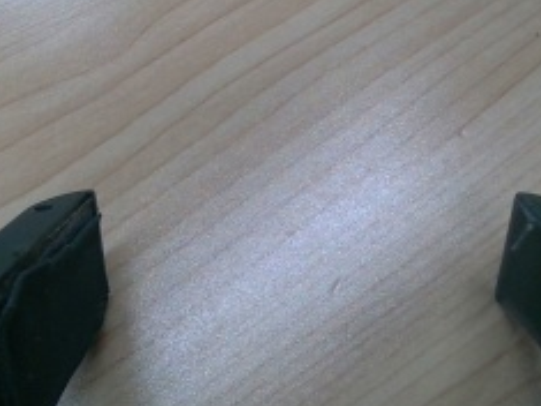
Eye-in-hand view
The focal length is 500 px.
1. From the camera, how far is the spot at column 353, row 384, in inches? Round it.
4 in
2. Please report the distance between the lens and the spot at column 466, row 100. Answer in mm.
127 mm
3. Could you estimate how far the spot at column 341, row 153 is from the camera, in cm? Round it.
12 cm
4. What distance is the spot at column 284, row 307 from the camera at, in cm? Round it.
10 cm
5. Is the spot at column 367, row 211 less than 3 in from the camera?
no
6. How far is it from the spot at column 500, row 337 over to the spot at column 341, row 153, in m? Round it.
0.05 m
